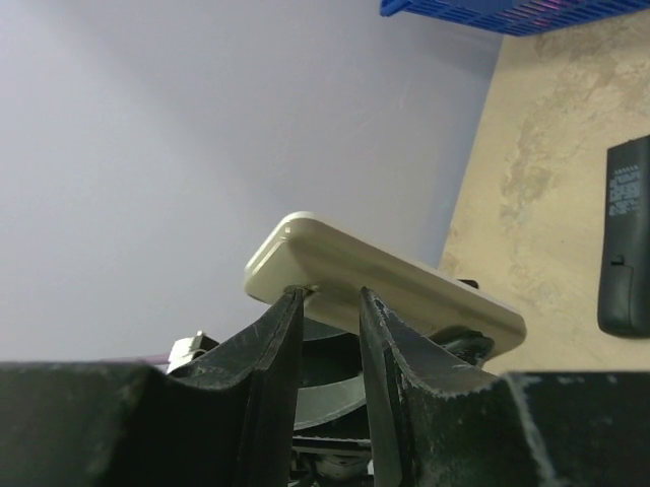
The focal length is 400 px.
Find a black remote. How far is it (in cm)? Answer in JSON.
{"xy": [624, 294], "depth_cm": 34.6}
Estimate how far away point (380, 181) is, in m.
0.662
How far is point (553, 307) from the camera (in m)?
0.438
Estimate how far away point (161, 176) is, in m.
0.577
